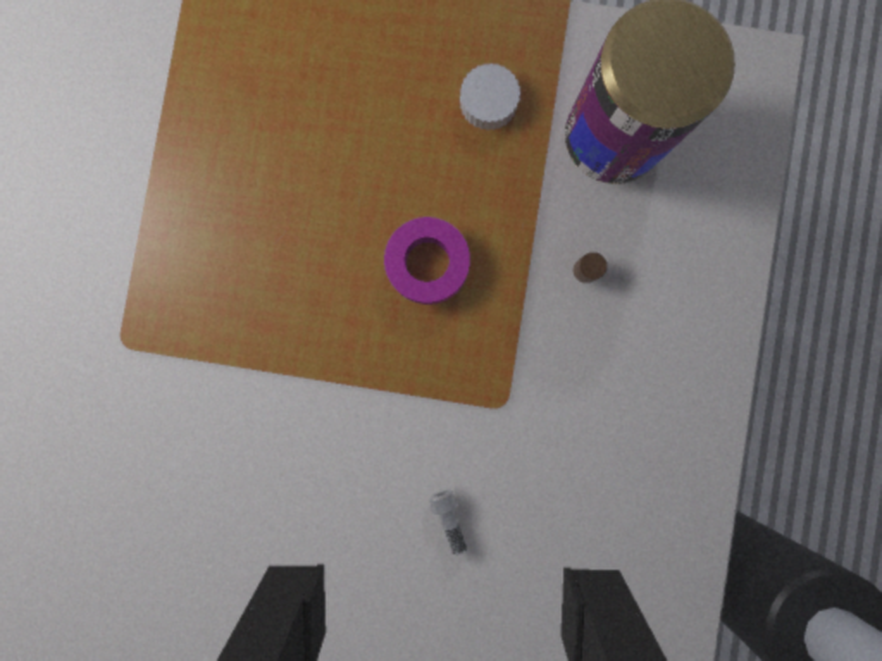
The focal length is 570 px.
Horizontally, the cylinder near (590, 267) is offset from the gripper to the right.
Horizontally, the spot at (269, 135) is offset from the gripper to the left.
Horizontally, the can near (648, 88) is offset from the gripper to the right.
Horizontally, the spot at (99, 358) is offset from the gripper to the left.
